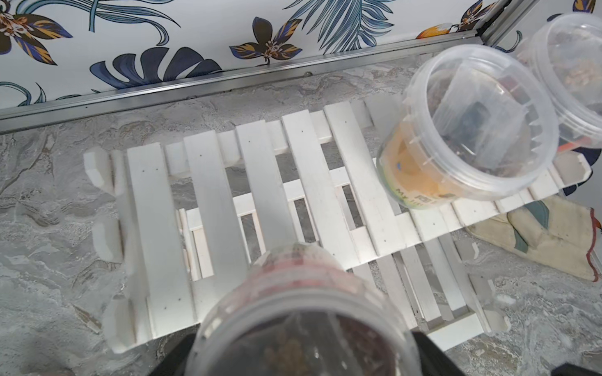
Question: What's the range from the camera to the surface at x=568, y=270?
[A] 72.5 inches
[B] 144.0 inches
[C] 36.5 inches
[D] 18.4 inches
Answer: D

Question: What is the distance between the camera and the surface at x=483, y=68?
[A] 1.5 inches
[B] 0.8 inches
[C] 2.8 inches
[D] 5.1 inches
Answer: D

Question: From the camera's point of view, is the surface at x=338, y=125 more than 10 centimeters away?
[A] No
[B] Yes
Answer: B

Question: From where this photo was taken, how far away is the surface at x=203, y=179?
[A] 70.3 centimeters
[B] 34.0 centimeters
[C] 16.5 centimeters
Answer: C

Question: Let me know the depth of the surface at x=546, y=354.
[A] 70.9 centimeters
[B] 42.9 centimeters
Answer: B

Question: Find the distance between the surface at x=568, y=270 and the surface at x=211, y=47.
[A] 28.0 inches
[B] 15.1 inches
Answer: A

